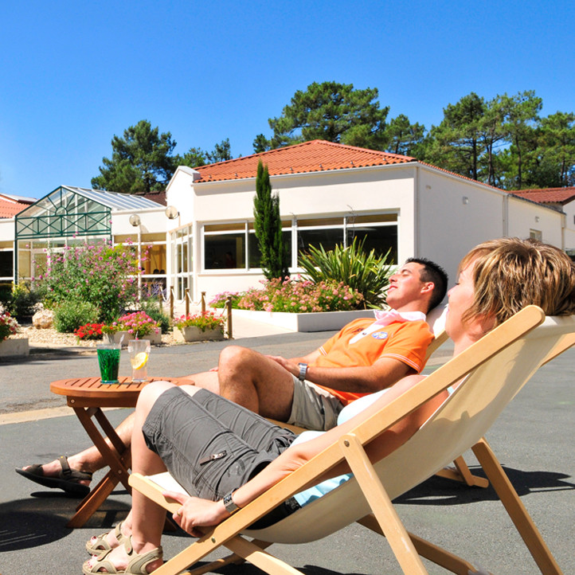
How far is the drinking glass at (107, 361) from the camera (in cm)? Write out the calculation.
Endpoints: (108, 343), (108, 384)
Actual size ≈ 19.5 cm
Size in the image = 384 - 343 = 41 px
Focal length ≈ 660 px
Depth = focal length × actual size / size in the image = 660 × 19.5 / 41 = 313.9 cm
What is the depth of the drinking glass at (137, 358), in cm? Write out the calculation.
Endpoints: (139, 339), (139, 381)
Actual size ≈ 21.1 cm
Size in the image = 381 - 339 = 42 px
Depth = focal length × actual size / size in the image = 660 × 21.1 / 42 = 331.6 cm
